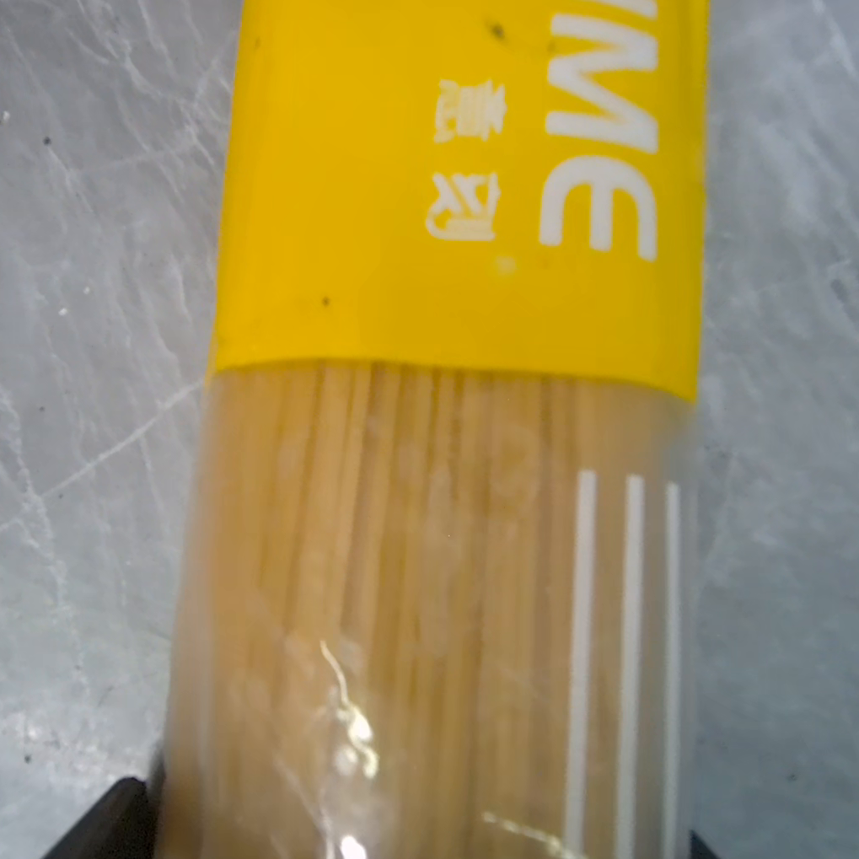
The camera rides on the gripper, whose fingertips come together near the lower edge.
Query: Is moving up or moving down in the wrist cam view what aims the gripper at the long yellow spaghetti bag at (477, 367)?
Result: up
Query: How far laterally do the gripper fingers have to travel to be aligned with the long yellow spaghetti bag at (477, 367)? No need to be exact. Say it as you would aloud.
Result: eleven millimetres right
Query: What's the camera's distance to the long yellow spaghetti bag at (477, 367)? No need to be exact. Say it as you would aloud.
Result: seventy-nine millimetres
